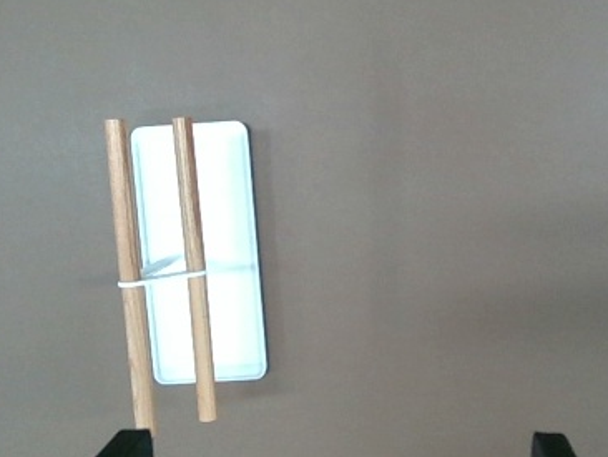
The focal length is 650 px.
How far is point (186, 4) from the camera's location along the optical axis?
59.5 cm

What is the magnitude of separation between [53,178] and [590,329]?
51.8cm

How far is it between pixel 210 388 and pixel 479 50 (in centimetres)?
37.2

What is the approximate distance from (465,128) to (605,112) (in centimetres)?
12.9

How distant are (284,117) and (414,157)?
0.405 feet

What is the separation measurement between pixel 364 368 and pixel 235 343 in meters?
0.122

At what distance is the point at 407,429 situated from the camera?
0.603 metres

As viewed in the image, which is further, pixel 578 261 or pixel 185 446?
pixel 185 446

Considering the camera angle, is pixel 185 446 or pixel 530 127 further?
pixel 185 446

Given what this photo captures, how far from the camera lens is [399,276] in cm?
59.2

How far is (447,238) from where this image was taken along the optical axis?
58.4cm

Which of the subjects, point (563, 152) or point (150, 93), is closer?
point (563, 152)

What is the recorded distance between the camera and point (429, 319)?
0.592m

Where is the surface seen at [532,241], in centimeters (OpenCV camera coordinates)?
(21.2, 1.2, 57.6)

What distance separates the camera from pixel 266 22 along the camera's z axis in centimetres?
58.8

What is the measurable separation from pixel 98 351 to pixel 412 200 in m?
0.327

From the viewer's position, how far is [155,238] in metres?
0.608

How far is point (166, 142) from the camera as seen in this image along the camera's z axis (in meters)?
0.602

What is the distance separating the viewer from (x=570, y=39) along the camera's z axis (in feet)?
1.829

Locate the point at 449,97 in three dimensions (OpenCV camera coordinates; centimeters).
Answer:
(13.3, -11.9, 57.4)

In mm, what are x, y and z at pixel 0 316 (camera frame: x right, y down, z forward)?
(-281, 82, 638)
